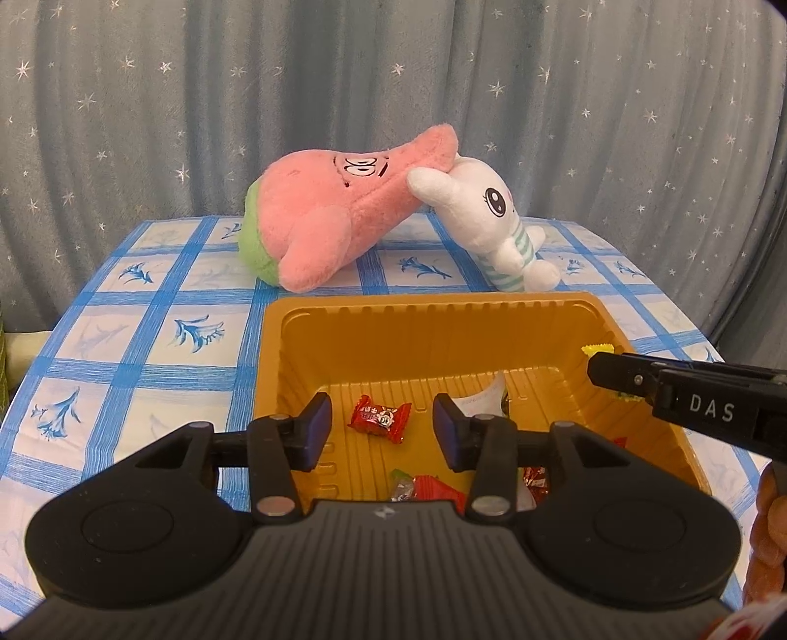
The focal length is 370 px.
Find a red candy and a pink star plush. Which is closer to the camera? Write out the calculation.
Red candy: pixel (378, 418), depth: about 23.5 cm
Pink star plush: pixel (334, 216), depth: about 31.1 cm
Depths: 23.5 < 31.1
Closer to the camera: red candy
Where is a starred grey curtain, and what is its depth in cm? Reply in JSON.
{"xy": [393, 88], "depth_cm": 43.2}
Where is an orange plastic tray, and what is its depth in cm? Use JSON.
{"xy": [433, 315], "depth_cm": 25.8}
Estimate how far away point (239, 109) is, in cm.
45.5
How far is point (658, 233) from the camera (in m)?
0.79
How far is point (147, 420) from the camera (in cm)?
22.7
